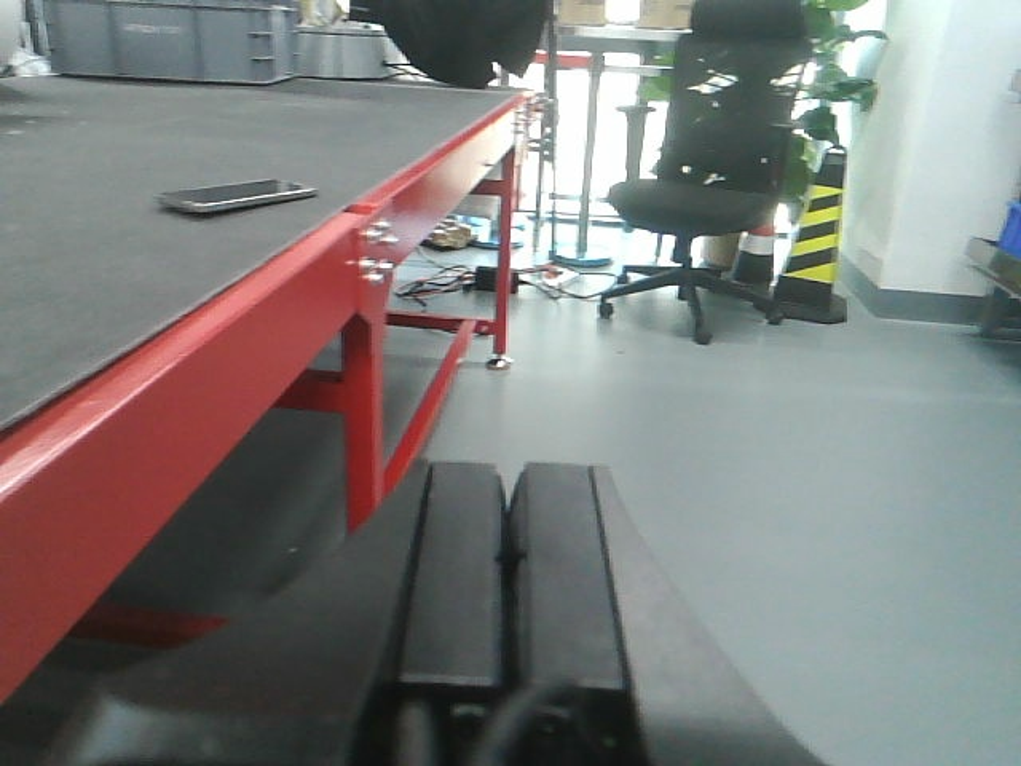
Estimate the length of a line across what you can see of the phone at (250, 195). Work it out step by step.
Physical span ≈ 16.3 cm
Endpoints: (160, 206), (311, 188)
Span in the image = √((311 - 160)² + (206 - 188)²) = 152 px
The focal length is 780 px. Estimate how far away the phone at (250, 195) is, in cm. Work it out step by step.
Distance from the camera = focal length · physical span / span in the image = 780 · 16.3 / 152 = 83.6 cm
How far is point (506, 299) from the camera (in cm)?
228.9
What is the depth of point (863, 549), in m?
1.577
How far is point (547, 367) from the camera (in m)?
2.382
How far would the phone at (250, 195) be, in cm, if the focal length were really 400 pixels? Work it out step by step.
Distance from the camera = focal length · physical span / span in the image = 400 · 16.3 / 152 = 42.9 cm
